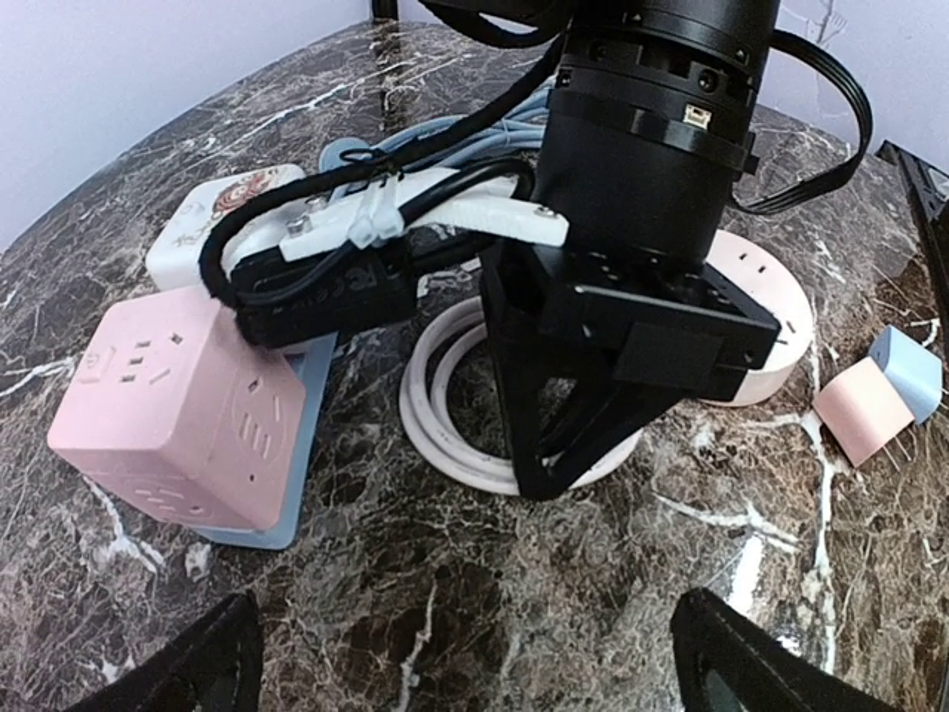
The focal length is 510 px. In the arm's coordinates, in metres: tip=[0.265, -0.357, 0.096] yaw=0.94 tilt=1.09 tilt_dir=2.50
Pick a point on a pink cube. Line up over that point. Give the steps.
Pink cube: at (180, 416)
Spot straight below the gripper: (470, 660)
Offset right in the picture ≈ -0.075 m
Offset up in the picture ≈ 0.047 m
Picture right, in the arm's axes = (cos(yaw), sin(yaw)) = (cos(0.94), sin(0.94)) = (0.590, 0.808)
Picture up, in the arm's axes = (-sin(yaw), cos(yaw)) = (-0.808, 0.590)
Move = offset right · picture right + offset up · picture up = -0.075 · (0.590, 0.808) + 0.047 · (-0.808, 0.590) = (-0.082, -0.033) m
New position = tip + move = (0.265, -0.357) + (-0.082, -0.033) = (0.183, -0.390) m
Length of the move = √((-0.082)² + (-0.033)²) = 0.088 m
Already lined up (within 0.02 m)? 0.088 ≥ 0.02, so no
